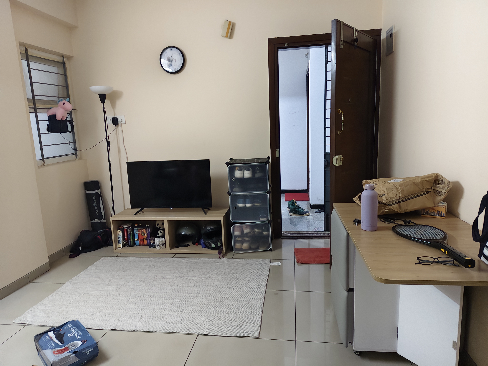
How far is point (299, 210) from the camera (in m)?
4.662
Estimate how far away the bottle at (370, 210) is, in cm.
165.7
